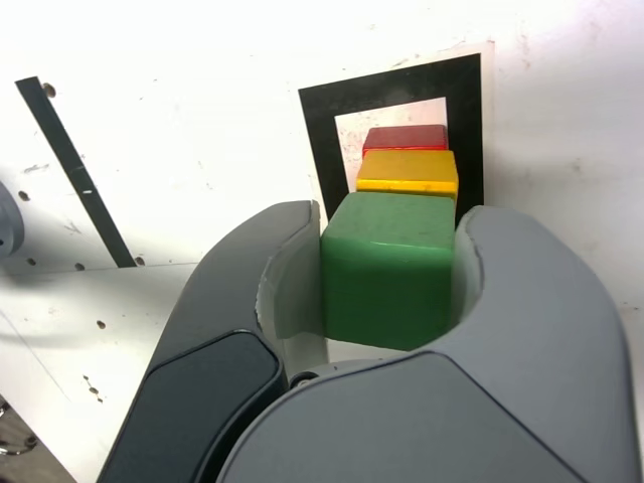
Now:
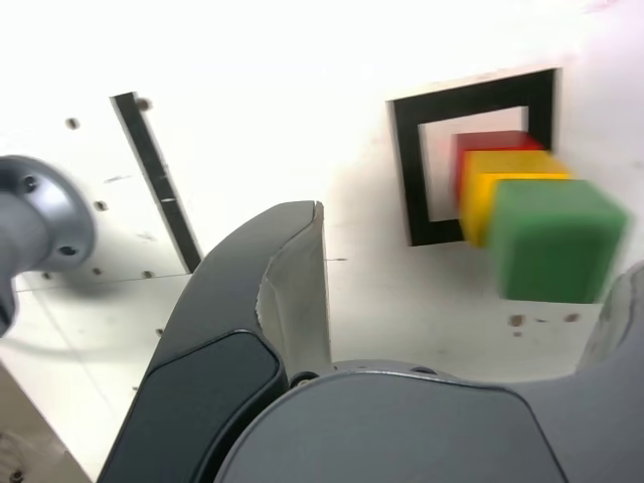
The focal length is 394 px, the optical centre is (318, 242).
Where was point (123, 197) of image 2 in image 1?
[44, 188]
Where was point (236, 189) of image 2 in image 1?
[153, 183]
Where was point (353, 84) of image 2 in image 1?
[257, 70]
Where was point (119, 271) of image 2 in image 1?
[52, 262]
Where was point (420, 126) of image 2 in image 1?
[336, 118]
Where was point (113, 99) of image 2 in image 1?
[17, 84]
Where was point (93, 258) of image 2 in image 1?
[24, 248]
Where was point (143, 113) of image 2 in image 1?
[50, 99]
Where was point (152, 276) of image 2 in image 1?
[84, 268]
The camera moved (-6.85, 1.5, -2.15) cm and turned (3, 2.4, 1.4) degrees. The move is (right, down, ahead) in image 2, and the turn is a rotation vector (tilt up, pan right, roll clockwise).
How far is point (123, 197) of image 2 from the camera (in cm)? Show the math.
Same point in image 1: (44, 188)
Lens distortion: small
Corrected for the turn = (44, 188) rotated by (-3, -2.4, -1.4) degrees = (19, 215)
Parallax in x = 19 - 123 = -104 px
Pixels from centre = 19 - 318 = -299 px
Depth = (focal length * move right - pixels from centre * move ahead) / parallax = (394 * (-6.85) - (-299) * (-2.15)) / (-104) = (-2698.9 - 642.85) / (-104) = -3341.75 / (-104) = 32.1 cm
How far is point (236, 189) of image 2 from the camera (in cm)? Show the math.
Same point in image 1: (153, 183)
Lens distortion: small
Corrected for the turn = (153, 183) rotated by (-3, -2.4, -1.4) degrees = (133, 207)
Parallax in x = 133 - 236 = -103 px
Pixels from centre = 133 - 318 = -185 px
Depth = (focal length * move right - pixels from centre * move ahead) / parallax = (394 * (-6.85) - (-185) * (-2.15)) / (-103) = (-2698.9 - 397.75) / (-103) = -3096.65 / (-103) = 30.1 cm
